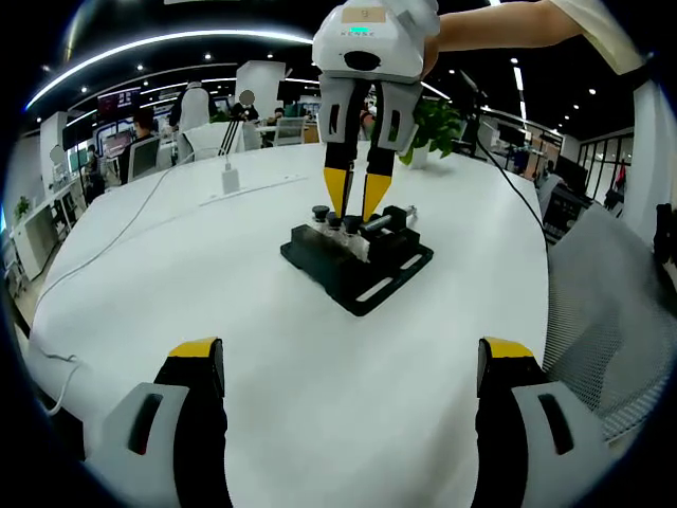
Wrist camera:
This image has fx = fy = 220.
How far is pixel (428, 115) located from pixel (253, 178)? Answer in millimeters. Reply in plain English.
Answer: The distance separating pixel (428, 115) and pixel (253, 178) is roughly 593 mm.
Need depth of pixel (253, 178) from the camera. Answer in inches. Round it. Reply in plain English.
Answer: The range from the camera to pixel (253, 178) is 21 in.
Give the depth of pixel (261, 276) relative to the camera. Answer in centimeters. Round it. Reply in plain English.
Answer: The camera is separated from pixel (261, 276) by 23 cm.
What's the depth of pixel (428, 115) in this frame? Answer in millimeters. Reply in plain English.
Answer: Pixel (428, 115) is at a depth of 627 mm.
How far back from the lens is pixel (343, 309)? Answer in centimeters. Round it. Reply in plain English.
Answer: The z-distance from the camera to pixel (343, 309) is 20 cm.
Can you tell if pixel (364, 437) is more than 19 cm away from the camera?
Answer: No
